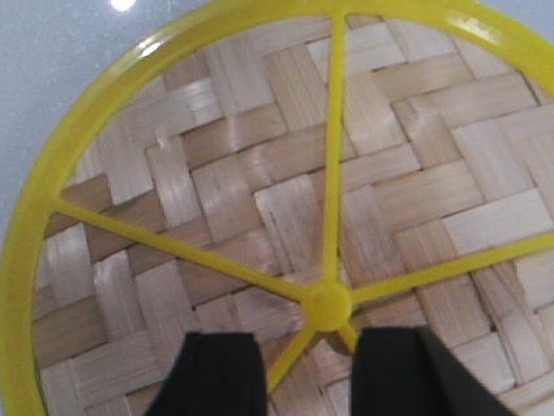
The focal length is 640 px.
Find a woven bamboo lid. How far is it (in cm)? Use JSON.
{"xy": [378, 157], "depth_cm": 19.4}
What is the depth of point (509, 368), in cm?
18.4
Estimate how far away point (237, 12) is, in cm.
21.6
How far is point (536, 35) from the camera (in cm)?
21.0
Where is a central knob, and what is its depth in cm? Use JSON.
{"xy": [326, 303], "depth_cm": 18.1}
